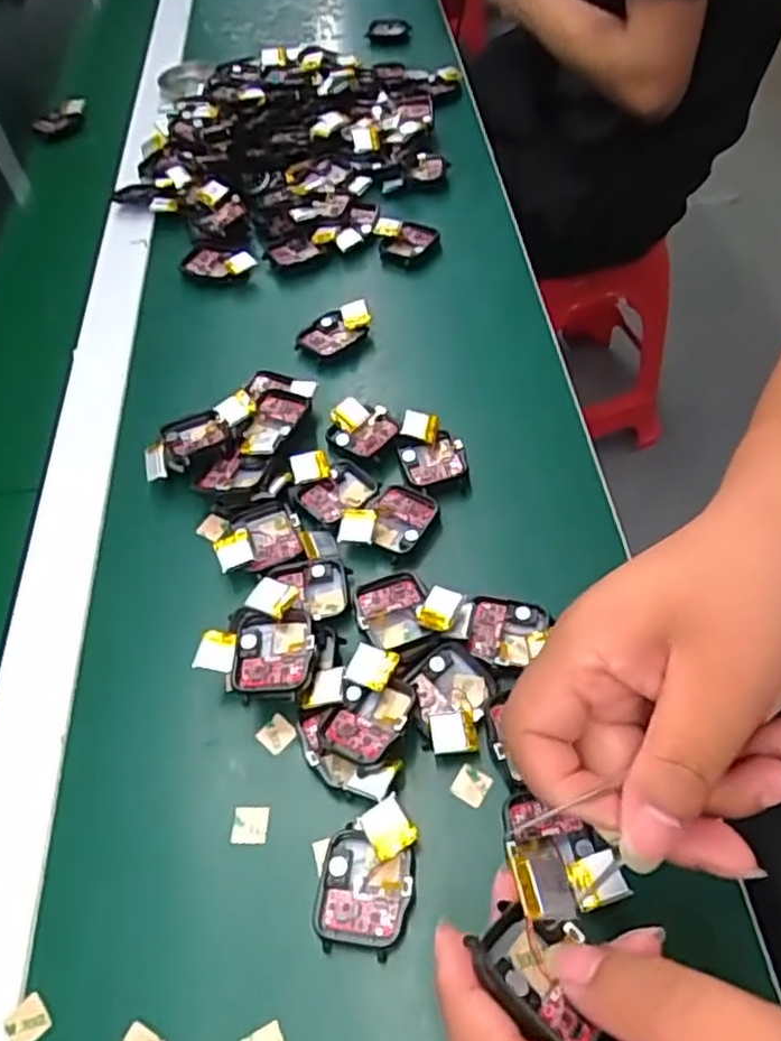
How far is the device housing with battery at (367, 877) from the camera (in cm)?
31.3
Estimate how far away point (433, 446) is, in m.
0.442
